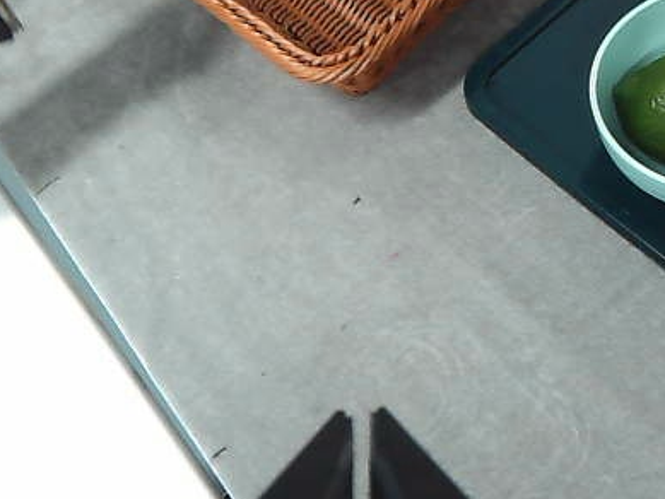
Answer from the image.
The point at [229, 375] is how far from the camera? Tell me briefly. That's 42 centimetres.
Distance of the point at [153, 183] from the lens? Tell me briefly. Depth: 49 centimetres.
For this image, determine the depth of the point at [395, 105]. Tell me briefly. The depth is 47 centimetres.
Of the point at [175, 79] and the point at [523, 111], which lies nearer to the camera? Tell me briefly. The point at [523, 111] is nearer the lens.
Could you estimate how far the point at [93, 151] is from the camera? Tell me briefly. The depth is 52 centimetres.
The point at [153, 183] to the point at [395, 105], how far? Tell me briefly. Roughly 16 centimetres in a straight line.
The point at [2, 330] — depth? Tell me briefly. Roughly 47 centimetres from the viewpoint.
